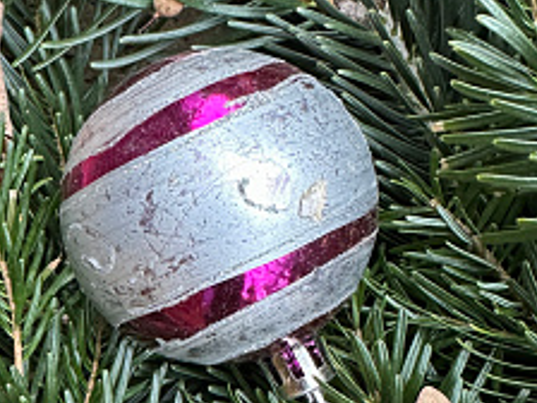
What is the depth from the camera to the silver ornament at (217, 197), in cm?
17.4
